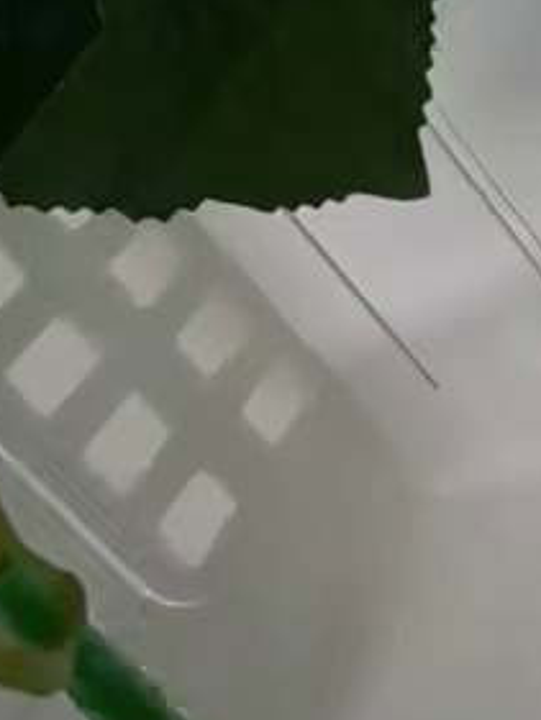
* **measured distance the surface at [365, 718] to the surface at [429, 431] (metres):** 0.08
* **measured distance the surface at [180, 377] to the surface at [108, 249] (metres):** 0.04
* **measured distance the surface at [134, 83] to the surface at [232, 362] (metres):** 0.12
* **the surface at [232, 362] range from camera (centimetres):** 26
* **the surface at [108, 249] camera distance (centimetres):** 25
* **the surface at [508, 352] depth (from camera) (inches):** 10
